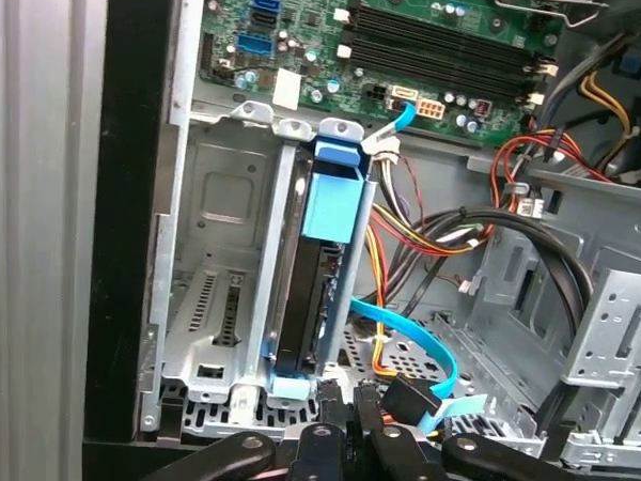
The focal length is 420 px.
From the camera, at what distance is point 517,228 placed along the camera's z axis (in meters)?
0.267

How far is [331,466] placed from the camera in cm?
9.2

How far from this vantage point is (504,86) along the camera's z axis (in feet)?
0.997

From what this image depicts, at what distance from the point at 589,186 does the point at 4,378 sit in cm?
45.3

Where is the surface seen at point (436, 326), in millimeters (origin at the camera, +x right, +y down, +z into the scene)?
(96, 71, 348)

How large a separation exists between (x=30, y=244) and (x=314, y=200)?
260mm

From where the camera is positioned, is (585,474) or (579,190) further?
(579,190)

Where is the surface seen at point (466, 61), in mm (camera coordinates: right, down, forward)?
(103, -126, 297)

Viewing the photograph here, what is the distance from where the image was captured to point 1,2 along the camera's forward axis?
0.892 feet

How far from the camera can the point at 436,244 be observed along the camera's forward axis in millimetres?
270

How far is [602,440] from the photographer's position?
222 millimetres

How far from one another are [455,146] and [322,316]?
0.204m

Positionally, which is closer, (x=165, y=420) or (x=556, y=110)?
(x=165, y=420)

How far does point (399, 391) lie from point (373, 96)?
20.6 cm

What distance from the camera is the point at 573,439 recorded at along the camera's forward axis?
8.44 inches

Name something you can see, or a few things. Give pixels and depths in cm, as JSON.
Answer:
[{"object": "disk", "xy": [311, 294], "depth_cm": 18.6}]

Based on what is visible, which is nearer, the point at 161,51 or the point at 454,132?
the point at 161,51

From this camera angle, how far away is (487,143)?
322 mm
